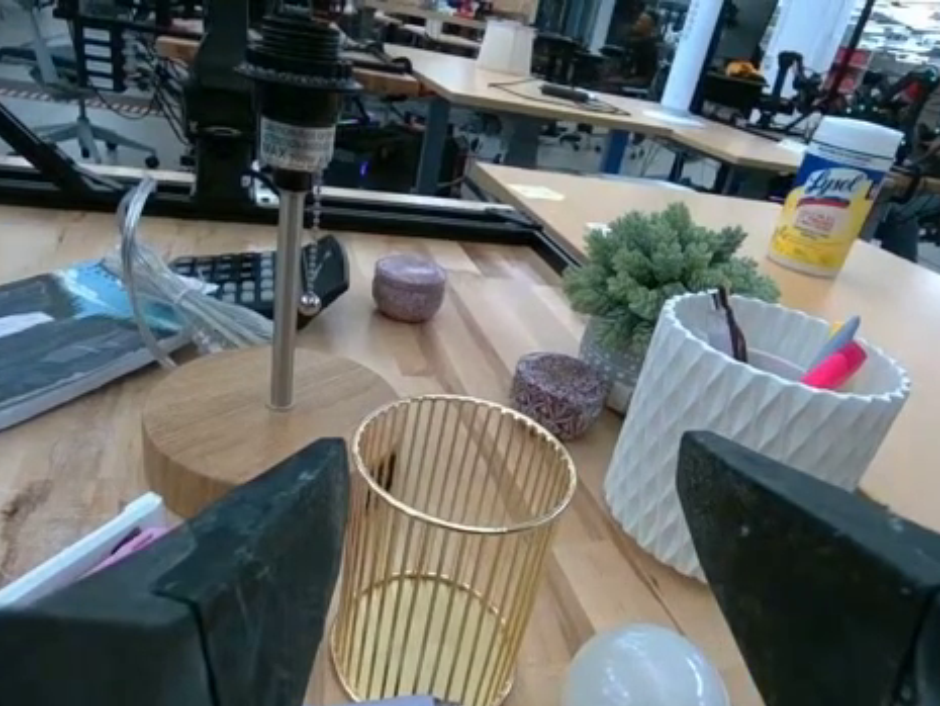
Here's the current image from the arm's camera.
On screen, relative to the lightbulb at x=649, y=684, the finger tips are higher.
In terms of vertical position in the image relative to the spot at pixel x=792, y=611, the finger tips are further up.
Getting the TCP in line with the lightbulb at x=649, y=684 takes 5.5 cm to the right and 12.4 cm down.
